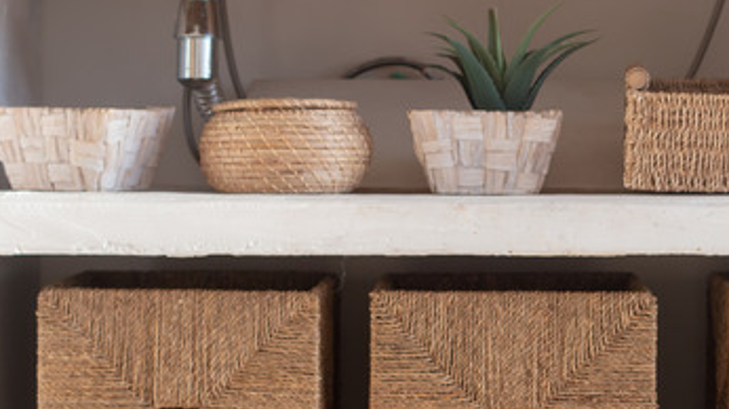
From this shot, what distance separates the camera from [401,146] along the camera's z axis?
1913 mm

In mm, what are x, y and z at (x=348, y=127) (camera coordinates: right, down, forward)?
(-17, -85, 1669)

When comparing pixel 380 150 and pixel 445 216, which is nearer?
pixel 445 216

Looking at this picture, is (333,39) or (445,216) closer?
(445,216)

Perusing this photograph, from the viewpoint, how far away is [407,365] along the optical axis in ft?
5.38

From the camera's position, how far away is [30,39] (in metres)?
2.01

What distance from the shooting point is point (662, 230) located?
1570 millimetres

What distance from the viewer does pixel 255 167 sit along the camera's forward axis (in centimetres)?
166

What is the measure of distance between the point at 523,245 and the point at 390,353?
191 millimetres

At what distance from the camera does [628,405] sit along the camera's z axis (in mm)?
1625

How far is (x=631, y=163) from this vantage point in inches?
64.0

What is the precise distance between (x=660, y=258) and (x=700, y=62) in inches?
10.5

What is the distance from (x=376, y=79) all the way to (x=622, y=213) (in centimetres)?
52

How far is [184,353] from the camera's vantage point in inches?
65.7

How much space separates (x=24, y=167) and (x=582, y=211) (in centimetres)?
62

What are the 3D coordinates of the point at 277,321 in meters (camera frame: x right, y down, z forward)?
(-0.09, 0.13, 1.65)

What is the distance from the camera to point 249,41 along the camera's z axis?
205 centimetres

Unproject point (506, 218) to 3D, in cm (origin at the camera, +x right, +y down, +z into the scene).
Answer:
(15, 1, 158)

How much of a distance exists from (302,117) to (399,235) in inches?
6.9

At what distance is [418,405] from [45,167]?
486mm

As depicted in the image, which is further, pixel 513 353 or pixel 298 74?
pixel 298 74
